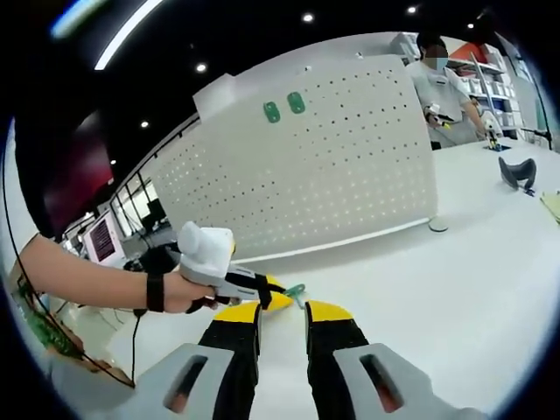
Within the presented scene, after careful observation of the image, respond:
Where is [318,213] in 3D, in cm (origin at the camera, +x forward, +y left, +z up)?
(38.9, -7.5, 0.6)

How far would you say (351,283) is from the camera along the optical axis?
28.5 cm

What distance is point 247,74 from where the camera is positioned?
2.269 m

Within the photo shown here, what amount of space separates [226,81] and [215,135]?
2.736 metres

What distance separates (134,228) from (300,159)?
607.3 centimetres

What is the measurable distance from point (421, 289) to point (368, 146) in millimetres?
267

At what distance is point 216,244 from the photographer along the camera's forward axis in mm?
219

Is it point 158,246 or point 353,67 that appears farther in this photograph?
point 158,246

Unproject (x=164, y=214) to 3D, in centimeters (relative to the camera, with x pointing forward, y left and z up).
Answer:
(245.9, 185.0, 2.7)

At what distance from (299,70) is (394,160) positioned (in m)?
2.720

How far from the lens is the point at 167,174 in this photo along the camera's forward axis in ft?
1.438

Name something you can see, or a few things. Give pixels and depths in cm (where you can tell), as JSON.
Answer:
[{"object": "hook", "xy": [296, 290], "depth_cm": 30.5}, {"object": "person", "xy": [442, 83]}]

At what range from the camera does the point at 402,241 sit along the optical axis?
32.1 centimetres

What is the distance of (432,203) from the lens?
0.314 meters

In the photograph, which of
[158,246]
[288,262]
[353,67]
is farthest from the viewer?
[158,246]

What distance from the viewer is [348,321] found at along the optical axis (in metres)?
0.075

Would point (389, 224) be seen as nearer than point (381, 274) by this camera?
No

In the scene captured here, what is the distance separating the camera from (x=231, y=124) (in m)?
0.348
